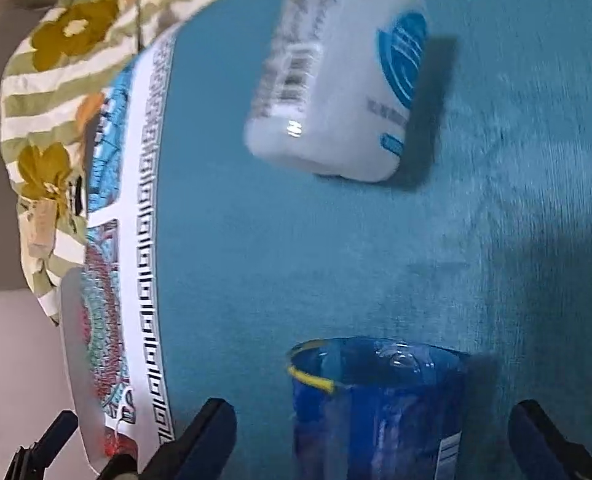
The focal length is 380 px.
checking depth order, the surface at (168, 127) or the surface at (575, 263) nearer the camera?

the surface at (575, 263)

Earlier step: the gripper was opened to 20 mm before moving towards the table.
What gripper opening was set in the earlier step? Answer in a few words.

20 mm

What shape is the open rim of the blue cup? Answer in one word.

Round

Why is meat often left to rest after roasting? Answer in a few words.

To help it keep its juices

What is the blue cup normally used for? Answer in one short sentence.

It is normally used for holding drinks.

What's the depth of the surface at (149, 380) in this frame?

roughly 27 cm

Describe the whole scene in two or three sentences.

A shiny blue cup stands between dark gripper fingers on a teal surface. Beyond it is a white container with a blue printed design. Along the left is a patterned border, with striped floral fabric in the upper left corner.

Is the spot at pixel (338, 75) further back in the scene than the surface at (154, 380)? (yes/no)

no

